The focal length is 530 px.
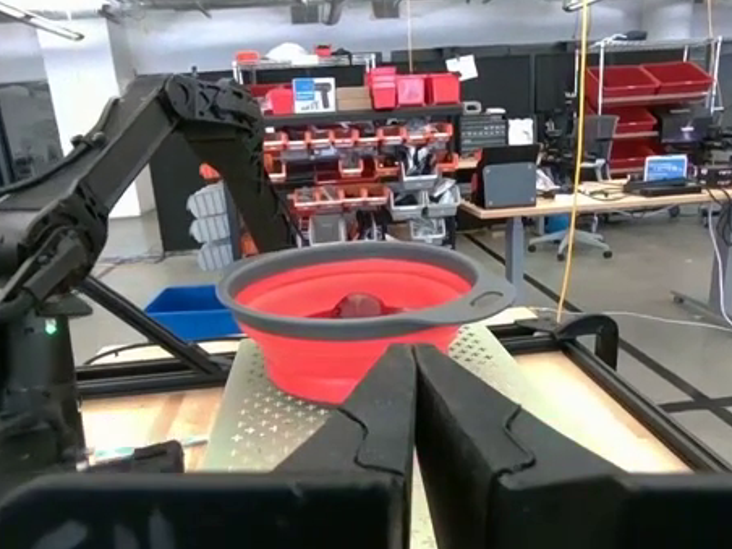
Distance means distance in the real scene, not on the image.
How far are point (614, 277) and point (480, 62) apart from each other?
238.9 cm

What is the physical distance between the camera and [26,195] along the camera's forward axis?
368mm

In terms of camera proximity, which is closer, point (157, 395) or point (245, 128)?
point (245, 128)

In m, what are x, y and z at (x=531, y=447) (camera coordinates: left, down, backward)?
(-0.020, 0.021, -0.063)

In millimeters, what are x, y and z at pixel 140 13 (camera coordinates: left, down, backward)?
(2096, -2418, -4763)

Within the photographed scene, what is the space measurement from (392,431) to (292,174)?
2386mm

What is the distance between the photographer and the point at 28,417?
1.044 ft

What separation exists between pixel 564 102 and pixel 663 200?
9.230 ft

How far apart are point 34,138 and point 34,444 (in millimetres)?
5626

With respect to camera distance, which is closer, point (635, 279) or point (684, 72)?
point (635, 279)

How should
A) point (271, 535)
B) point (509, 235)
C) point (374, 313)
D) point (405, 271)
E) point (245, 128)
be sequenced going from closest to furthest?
point (271, 535)
point (374, 313)
point (405, 271)
point (245, 128)
point (509, 235)

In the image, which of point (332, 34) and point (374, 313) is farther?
point (332, 34)

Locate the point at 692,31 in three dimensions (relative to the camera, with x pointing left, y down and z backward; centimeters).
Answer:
(-316.3, -235.7, -506.4)

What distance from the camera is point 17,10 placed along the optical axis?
14.255ft

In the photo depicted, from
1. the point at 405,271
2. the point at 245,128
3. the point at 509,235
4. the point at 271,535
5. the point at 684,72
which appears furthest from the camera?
the point at 684,72

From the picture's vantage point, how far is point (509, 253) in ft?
8.794

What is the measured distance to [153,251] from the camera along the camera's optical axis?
466.2cm

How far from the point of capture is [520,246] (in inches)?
104.14

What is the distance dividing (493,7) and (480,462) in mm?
5624

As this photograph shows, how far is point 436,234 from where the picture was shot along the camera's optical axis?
7.630 feet

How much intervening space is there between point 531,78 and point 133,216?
4082mm

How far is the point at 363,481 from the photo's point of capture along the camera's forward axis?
34mm

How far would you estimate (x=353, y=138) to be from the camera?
7.353 feet
